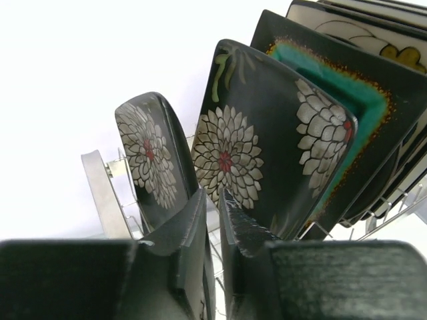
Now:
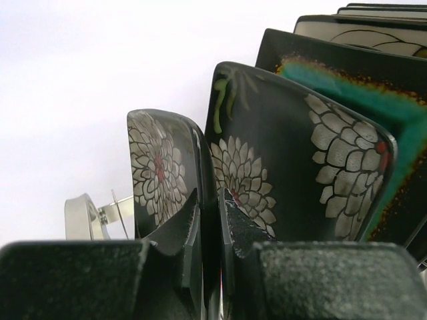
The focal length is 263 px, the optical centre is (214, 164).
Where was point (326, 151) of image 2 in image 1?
[307, 124]
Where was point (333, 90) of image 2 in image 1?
[316, 73]
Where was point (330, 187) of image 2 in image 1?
[308, 152]
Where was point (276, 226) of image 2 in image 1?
[262, 181]
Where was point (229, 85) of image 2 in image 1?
[229, 59]
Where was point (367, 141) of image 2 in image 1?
[338, 120]
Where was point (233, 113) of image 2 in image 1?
[231, 85]
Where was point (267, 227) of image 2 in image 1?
[255, 182]
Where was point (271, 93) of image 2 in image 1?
[268, 73]
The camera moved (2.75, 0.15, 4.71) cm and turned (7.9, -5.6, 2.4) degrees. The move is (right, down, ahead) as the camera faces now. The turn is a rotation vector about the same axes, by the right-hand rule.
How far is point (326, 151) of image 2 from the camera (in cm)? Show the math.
Match in image 1: (307, 124)
Lens distortion: small
With the camera's turn undone = (307, 124) rotated by (-7.9, 5.6, -2.4) degrees = (335, 155)
Shift in x = 335 - 326 = 9 px, too small to triangulate
Depth by eye: about 17.6 cm
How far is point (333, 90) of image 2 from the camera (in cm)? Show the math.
Match in image 1: (316, 73)
Lens distortion: small
With the camera's turn undone = (316, 73) rotated by (-7.9, 5.6, -2.4) degrees = (339, 104)
Shift in y = 104 - 90 = 14 px
Pixels from centre = 104 - 164 = -60 px
Depth = (focal length * move down - pixels from centre * move ahead) / shift = (263 * 0.15 - (-60) * 4.71) / 14 = (39.45 - (-282.6)) / 14 = 322.05 / 14 = 23.0 cm
